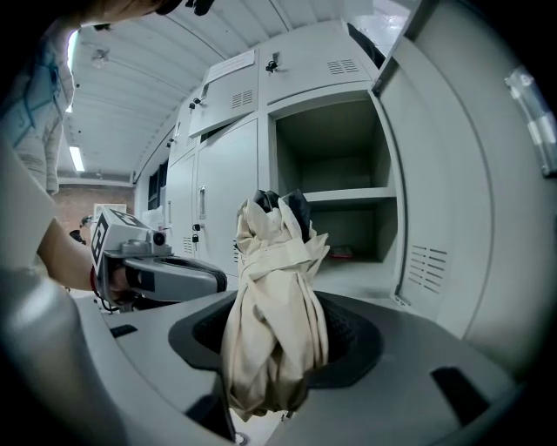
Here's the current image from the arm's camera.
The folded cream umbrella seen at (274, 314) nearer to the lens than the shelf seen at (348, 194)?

Yes.

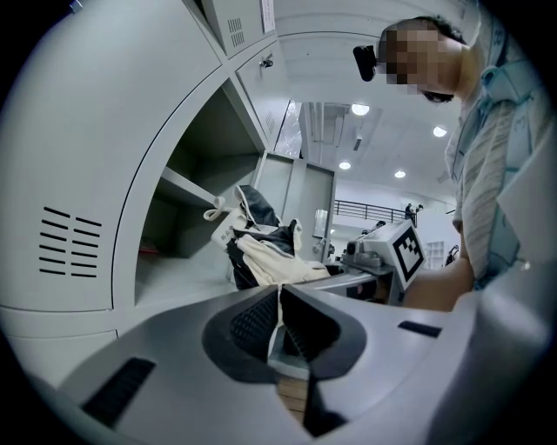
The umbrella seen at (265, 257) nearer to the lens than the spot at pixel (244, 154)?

Yes.

